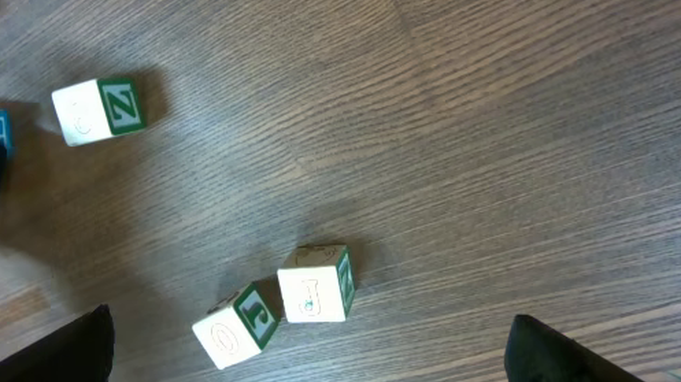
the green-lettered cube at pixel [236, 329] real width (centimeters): 4.0
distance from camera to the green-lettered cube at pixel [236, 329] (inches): 9.0
